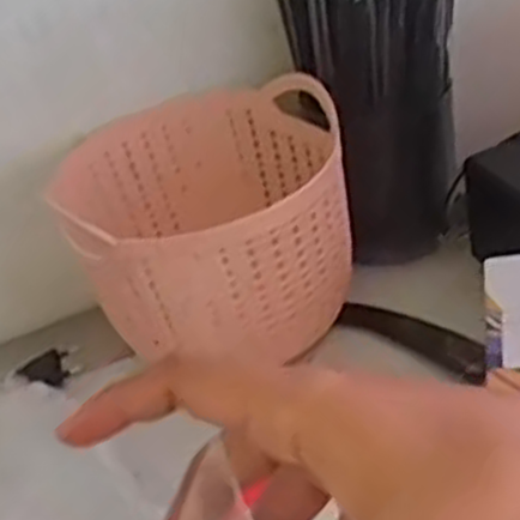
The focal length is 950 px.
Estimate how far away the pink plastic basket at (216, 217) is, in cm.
61.8
